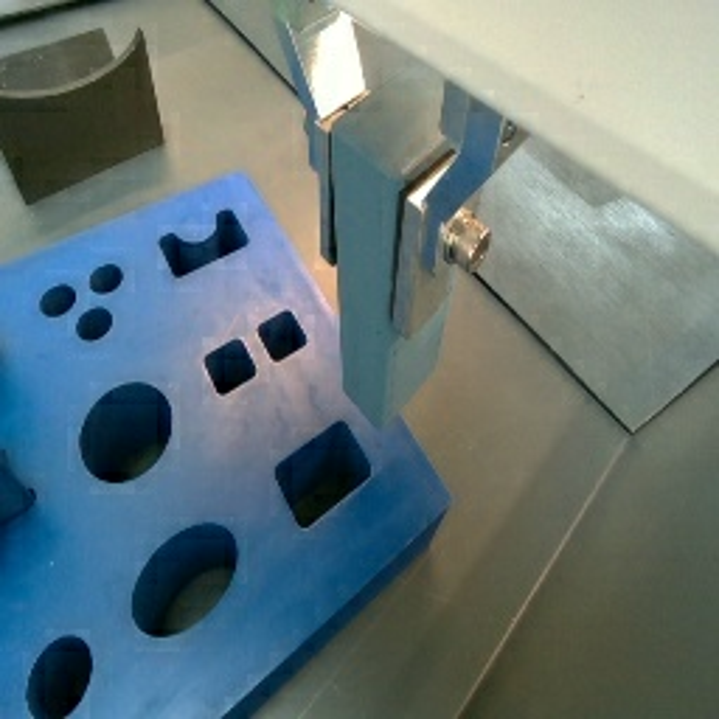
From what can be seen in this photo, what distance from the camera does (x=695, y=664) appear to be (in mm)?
146

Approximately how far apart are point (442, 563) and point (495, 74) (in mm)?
222

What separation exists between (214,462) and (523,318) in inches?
9.74

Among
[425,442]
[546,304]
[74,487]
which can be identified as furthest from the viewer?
[546,304]

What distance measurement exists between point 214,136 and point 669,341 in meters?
0.40

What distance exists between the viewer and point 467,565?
0.834 feet

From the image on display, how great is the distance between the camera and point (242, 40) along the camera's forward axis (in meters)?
0.50

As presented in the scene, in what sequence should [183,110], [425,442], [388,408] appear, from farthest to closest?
[183,110] → [425,442] → [388,408]

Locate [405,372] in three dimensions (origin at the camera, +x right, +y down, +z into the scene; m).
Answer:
(0.021, 0.003, 0.170)

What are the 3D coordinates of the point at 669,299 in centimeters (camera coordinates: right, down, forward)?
(22.0, -3.3, 30.0)

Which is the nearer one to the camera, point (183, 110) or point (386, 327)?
point (386, 327)

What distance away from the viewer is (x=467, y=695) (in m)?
0.22

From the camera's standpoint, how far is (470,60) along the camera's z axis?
0.07m

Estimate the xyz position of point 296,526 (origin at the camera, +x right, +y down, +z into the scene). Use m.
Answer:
(-0.025, 0.057, 0.204)

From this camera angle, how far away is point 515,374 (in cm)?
32.2

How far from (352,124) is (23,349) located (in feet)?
0.70

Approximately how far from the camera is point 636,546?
0.21 metres

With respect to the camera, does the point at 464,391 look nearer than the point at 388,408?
No

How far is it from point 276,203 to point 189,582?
24.3 centimetres

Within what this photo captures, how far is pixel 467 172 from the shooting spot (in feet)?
0.32

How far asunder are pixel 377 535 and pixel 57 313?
8.29 inches

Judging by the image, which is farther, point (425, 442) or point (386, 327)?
point (425, 442)

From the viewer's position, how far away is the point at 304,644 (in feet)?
0.61
